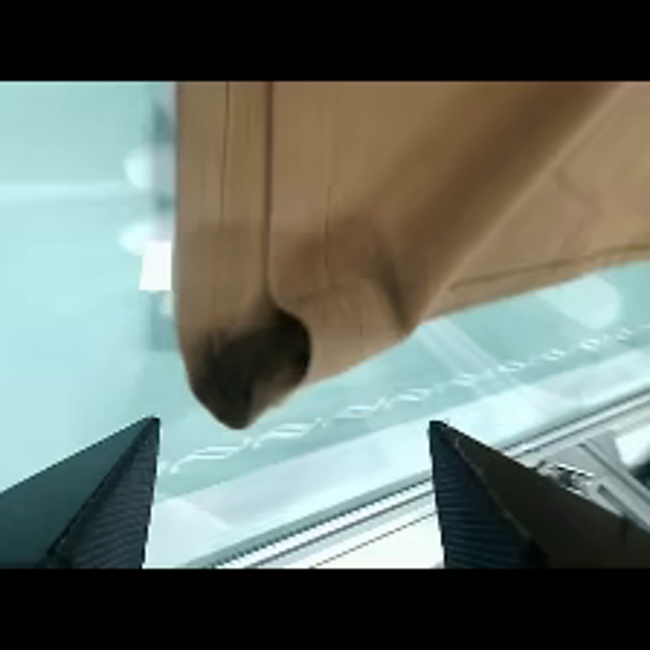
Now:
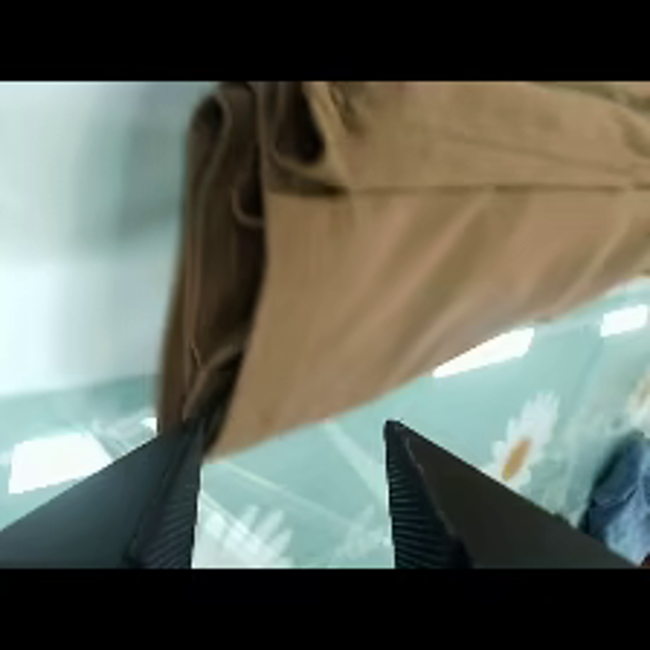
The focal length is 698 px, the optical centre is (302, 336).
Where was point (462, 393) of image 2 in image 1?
out of view
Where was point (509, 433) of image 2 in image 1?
out of view
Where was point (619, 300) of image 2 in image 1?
out of view
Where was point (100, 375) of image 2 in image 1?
out of view
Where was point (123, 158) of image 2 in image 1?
out of view
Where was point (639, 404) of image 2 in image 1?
out of view
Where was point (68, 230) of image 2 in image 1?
out of view
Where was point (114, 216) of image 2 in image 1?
out of view
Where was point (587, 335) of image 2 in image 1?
out of view
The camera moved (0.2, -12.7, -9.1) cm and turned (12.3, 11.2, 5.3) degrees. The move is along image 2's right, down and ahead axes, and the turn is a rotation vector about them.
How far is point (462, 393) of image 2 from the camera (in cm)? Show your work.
Same point in image 1: out of view, so can't triangulate
Depth by eye ≈ 41.8 cm
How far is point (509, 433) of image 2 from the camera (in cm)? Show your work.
Same point in image 1: out of view, so can't triangulate
Depth by eye ≈ 50.2 cm
